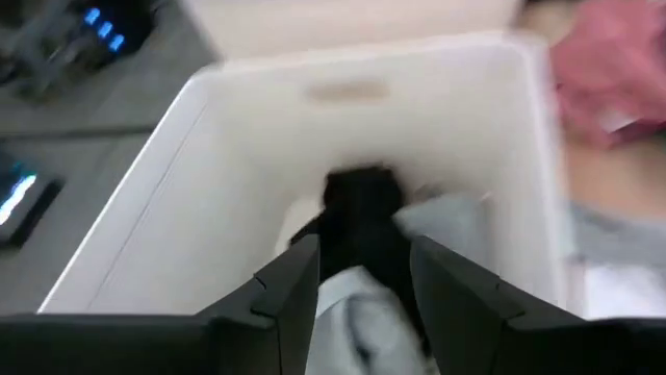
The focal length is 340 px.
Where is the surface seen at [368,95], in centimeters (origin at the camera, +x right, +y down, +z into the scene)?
(2.9, -8.3, 29.4)

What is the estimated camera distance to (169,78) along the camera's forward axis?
8.215ft

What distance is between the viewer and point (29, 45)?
2.598 meters

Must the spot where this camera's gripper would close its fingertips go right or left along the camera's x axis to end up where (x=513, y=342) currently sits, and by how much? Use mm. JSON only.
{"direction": "right", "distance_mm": 18}

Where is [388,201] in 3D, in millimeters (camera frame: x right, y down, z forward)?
(48, 10, 306)

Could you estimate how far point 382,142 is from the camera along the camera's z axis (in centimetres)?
33.7

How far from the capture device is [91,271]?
0.235 m

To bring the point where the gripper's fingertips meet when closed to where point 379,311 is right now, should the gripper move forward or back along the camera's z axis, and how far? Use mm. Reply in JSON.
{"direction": "forward", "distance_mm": 100}

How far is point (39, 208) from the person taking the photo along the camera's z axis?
6.924ft

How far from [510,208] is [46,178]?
276.1 centimetres

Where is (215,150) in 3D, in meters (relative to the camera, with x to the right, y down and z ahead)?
(-0.120, -0.040, 0.337)

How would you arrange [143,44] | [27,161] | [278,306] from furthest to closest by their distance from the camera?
[143,44] > [27,161] > [278,306]

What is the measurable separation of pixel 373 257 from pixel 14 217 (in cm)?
263.7

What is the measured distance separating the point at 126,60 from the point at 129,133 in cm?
103.7

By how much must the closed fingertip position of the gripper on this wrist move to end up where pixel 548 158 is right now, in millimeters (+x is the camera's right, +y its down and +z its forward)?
(104, -36, 70)

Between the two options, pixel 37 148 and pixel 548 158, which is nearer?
pixel 548 158

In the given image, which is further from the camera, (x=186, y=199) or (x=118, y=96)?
(x=118, y=96)

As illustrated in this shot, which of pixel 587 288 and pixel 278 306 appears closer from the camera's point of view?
pixel 278 306

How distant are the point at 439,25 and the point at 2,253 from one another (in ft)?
9.124

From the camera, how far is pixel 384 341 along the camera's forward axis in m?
0.204

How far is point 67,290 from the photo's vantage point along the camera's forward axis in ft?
0.726

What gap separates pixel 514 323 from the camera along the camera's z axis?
0.055 metres

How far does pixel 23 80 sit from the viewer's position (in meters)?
2.922

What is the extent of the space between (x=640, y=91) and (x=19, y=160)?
282.0cm

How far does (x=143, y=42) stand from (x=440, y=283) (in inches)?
144.57

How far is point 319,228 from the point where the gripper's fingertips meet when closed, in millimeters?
189

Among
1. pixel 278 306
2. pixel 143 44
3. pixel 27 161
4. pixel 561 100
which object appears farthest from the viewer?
pixel 143 44
